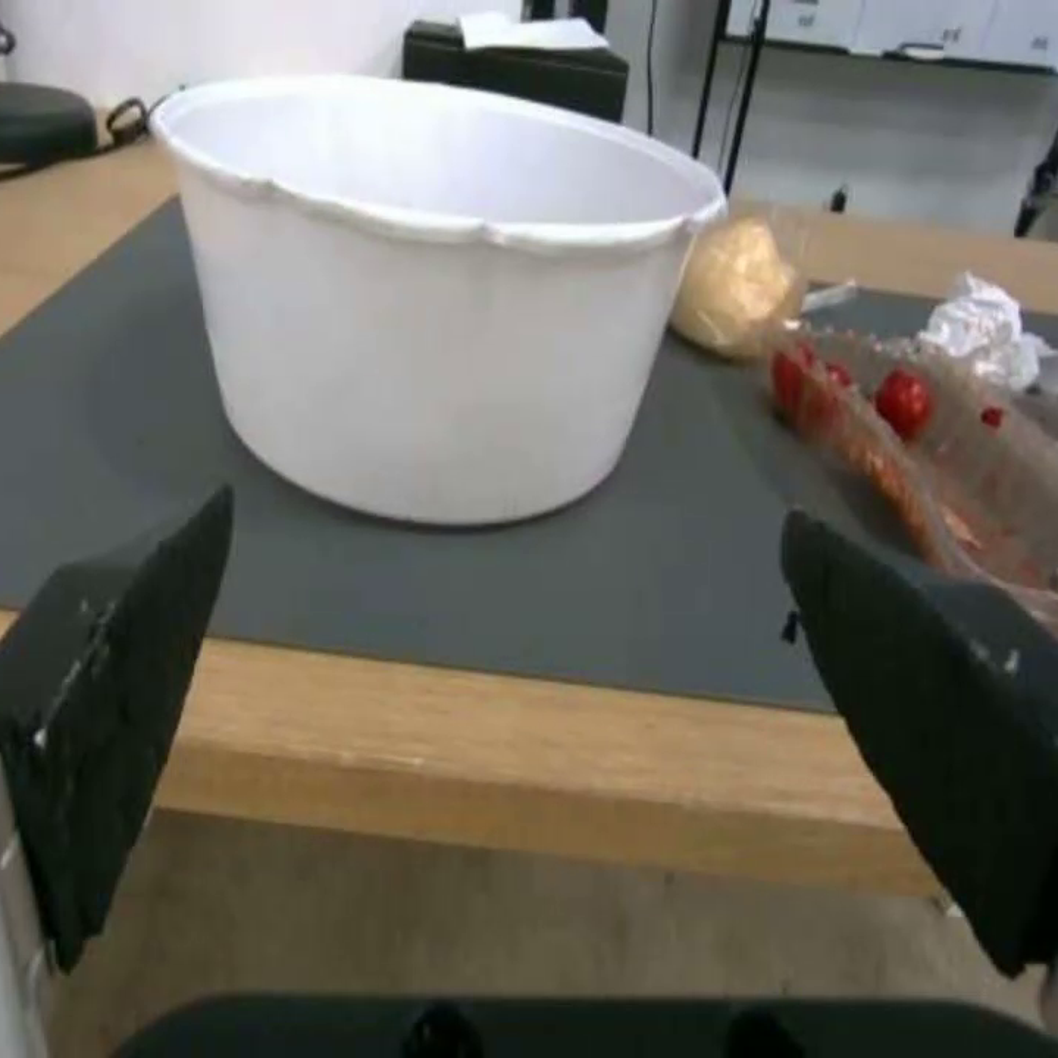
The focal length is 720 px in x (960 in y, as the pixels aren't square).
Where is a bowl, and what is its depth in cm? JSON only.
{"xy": [435, 294], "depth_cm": 22.0}
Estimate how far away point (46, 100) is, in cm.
59.1
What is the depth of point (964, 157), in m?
2.804
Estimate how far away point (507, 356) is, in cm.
23.6
